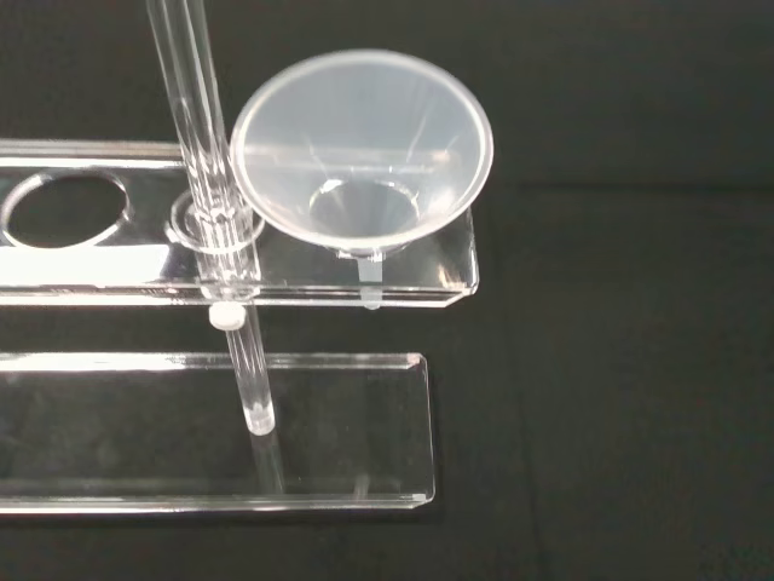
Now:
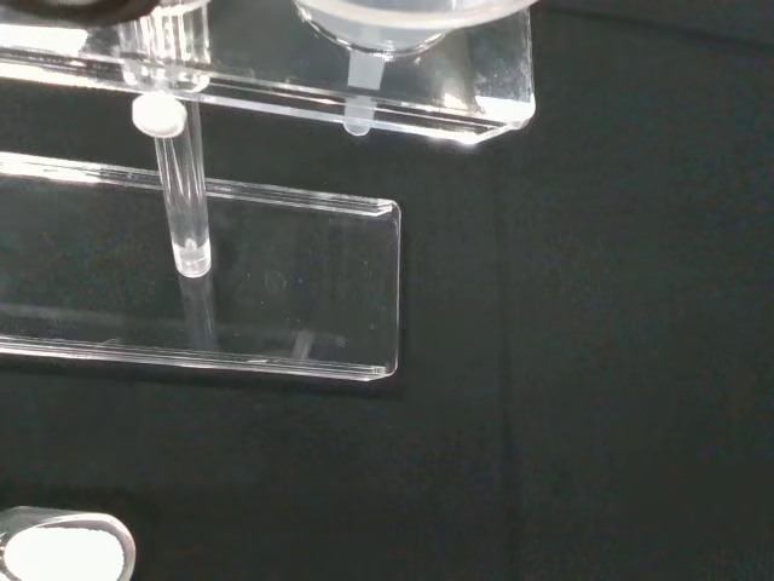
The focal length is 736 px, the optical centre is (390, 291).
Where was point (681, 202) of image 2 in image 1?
[672, 326]
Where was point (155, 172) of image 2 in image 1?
[228, 355]
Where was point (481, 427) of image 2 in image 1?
[516, 541]
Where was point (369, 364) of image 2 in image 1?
[411, 493]
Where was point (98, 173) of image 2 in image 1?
[184, 361]
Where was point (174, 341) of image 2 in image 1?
[250, 490]
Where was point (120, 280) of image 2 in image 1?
[204, 443]
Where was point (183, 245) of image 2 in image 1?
[252, 408]
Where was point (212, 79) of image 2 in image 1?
[261, 289]
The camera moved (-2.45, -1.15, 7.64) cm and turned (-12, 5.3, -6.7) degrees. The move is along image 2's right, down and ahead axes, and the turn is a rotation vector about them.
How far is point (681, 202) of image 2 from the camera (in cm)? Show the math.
In image 1: (672, 326)
Lens distortion: small
Corrected for the turn = (672, 326) rotated by (12, -5.3, 6.7) degrees = (601, 201)
Shift in x = 601 − 681 = -80 px
Pixels from centre = 601 − 390 = 211 px
Depth = (focal length × move right − pixels from centre × move ahead) ÷ shift = (736 × (-2.45) − 211 × 7.64) ÷ (-80) = (-1803.2 − 1612.04) ÷ (-80) = -3415.24 ÷ (-80) = 42.7 cm
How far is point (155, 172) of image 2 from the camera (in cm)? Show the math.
In image 1: (228, 355)
Lens distortion: small
Corrected for the turn = (228, 355) rotated by (12, -5.3, 6.7) degrees = (156, 176)
Shift in y = 176 − 172 = 4 px, too small to triangulate
Depth by eye ≈ 37.1 cm
